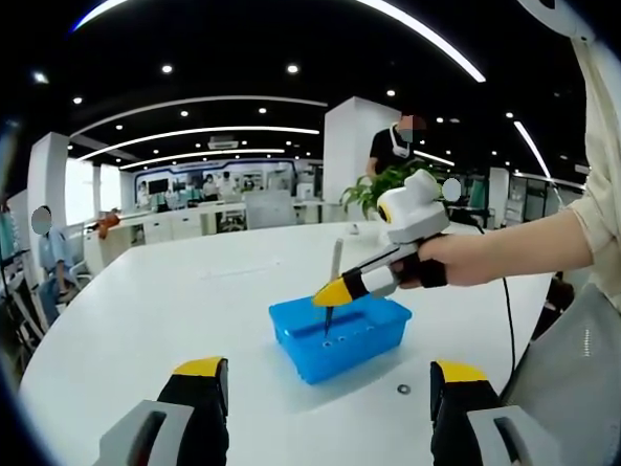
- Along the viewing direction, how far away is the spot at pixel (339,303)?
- roughly 23.5cm
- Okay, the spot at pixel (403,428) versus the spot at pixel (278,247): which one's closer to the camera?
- the spot at pixel (403,428)
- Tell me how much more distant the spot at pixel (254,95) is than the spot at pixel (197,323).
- roughly 280.4cm
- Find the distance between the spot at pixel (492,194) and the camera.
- roughly 402.3cm
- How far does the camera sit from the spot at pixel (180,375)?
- roughly 7.1cm
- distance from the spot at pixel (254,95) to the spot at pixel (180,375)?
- roughly 398.6cm
